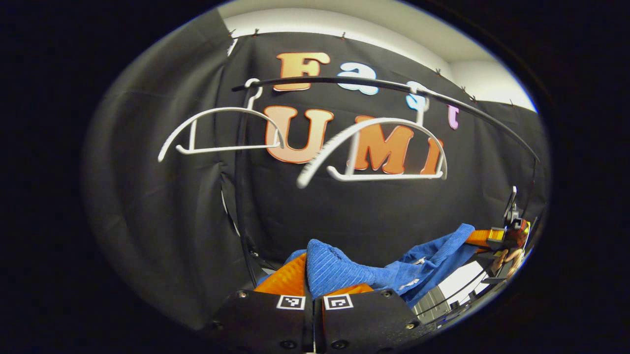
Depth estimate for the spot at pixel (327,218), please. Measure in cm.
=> 87 centimetres
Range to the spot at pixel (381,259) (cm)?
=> 96 centimetres
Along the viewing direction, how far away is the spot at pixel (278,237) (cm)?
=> 92 centimetres
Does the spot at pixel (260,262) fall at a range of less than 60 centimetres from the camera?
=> nope
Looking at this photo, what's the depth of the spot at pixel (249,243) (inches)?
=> 36 inches
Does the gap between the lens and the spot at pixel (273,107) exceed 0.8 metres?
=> nope
